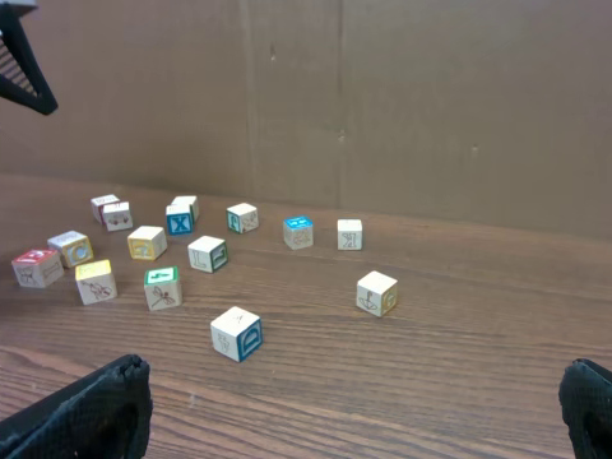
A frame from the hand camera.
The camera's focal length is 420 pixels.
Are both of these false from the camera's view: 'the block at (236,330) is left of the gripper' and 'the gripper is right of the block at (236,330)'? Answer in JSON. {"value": "no"}
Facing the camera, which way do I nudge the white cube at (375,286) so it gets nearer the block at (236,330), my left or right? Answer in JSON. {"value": "right"}
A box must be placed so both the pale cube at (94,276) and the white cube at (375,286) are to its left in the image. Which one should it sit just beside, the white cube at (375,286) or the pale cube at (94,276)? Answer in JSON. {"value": "the white cube"}
